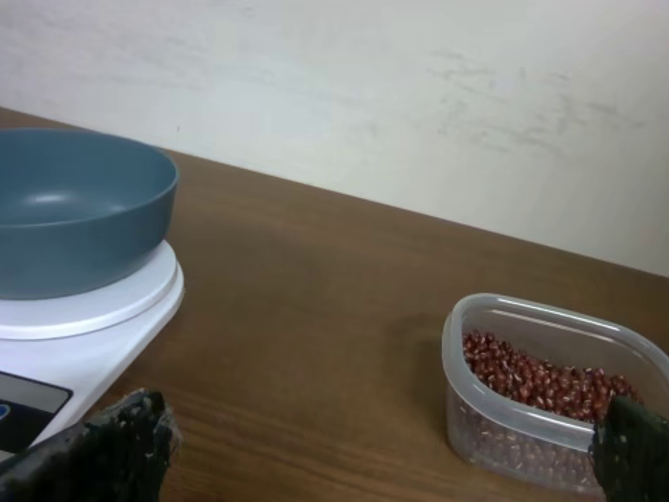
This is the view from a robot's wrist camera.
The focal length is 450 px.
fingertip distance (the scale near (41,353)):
272 mm
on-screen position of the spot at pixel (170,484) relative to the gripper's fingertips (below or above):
Below
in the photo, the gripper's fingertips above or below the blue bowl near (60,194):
Below
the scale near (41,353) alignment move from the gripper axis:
209 mm to the left, then 97 mm down
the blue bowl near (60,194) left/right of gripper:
Left
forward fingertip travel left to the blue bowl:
281 mm
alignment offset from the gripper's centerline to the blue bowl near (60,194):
272 mm to the left, then 41 mm down
